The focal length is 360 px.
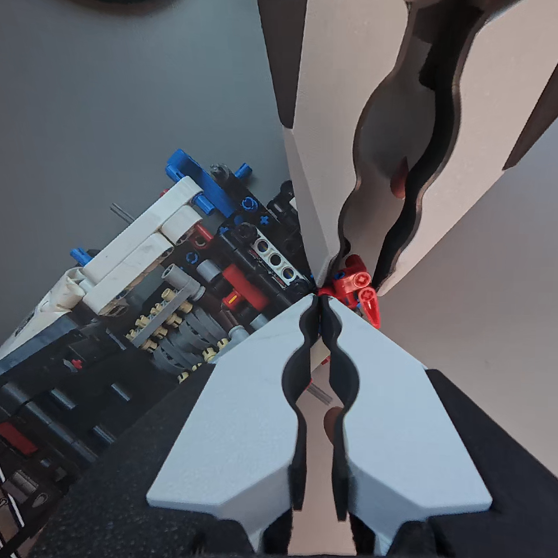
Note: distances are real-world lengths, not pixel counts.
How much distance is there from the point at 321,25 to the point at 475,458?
0.10m

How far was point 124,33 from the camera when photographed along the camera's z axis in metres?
0.19

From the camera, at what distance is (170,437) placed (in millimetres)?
75

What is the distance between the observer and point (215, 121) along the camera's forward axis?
0.19 m

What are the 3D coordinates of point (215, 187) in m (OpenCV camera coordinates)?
(-0.024, -0.035, 0.161)

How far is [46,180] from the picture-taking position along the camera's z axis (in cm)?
19.9

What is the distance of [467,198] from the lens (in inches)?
4.61

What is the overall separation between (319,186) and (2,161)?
166mm

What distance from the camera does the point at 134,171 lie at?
0.632ft

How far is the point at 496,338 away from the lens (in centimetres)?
16.9

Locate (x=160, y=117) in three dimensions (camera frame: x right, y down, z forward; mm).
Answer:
(-52, -72, 190)

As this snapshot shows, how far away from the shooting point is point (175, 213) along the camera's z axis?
0.510 feet

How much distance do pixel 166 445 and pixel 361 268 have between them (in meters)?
0.10

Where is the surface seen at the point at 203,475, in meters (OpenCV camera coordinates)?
(-0.014, 0.037, 0.066)

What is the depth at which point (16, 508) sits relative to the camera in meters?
0.13
